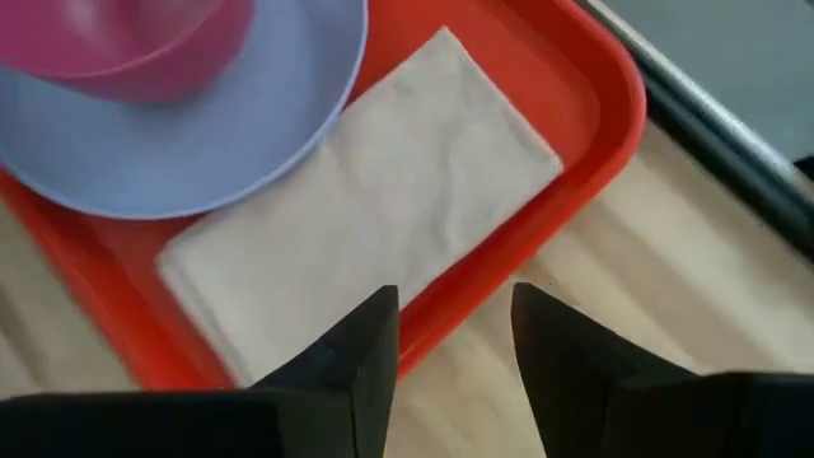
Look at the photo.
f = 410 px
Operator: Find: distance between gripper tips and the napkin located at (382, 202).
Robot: I estimate 15.8cm.
